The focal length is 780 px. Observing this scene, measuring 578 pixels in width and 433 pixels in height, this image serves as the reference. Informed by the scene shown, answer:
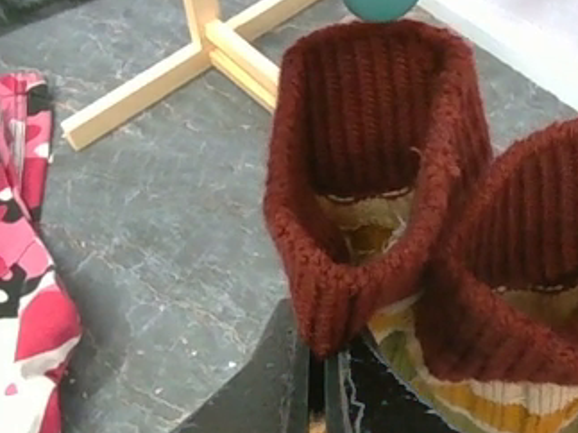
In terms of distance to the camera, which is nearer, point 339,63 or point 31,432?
point 339,63

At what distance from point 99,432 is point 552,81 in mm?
425

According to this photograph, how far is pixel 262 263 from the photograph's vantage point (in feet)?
1.749

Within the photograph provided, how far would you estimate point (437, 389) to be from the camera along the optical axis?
0.137 metres

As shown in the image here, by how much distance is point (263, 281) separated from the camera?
524 millimetres

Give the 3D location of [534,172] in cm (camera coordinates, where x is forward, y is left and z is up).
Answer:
(12.8, -4.1, 0.7)

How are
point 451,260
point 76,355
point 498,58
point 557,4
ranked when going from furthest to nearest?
point 498,58 > point 557,4 > point 76,355 > point 451,260

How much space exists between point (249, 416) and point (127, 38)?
0.619 m

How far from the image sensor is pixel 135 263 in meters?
0.540

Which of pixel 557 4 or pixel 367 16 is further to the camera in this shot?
pixel 557 4

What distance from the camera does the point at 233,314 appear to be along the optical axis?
0.513 meters

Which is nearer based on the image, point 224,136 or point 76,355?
point 76,355

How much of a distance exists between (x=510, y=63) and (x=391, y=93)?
529mm

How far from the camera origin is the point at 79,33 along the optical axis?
675 mm

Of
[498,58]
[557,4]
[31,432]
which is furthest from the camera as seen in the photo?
[498,58]

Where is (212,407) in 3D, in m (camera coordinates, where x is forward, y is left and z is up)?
(0.093, 0.009, -0.023)

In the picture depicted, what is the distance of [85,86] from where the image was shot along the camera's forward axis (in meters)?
0.640

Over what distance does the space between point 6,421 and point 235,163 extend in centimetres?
24.2

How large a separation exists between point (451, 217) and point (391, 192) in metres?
0.024

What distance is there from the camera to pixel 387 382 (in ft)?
0.327

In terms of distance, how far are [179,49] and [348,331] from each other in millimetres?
577

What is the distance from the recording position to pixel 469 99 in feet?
0.423

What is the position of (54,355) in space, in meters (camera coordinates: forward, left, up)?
(0.453, 0.135, -0.080)
